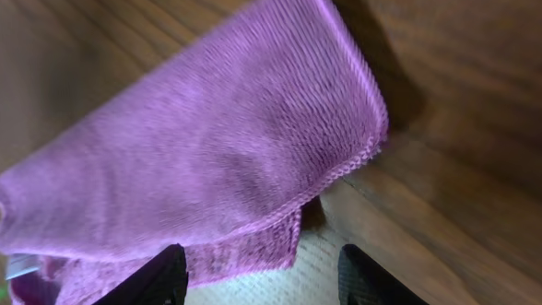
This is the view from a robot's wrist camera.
1. Tell me: right or left, which direction moves the gripper away from the small white tag?
right
2. Answer right or left: which side of the gripper is the purple cloth located at column 191, row 167 on in the image?
left
3. Would a 1 inch forward shift leave the gripper's fingertips short of the purple cloth located at column 191, row 167?
yep
4. Image-space vertical direction needed to move the purple cloth located at column 191, row 167 onto the small white tag: up or down?
down
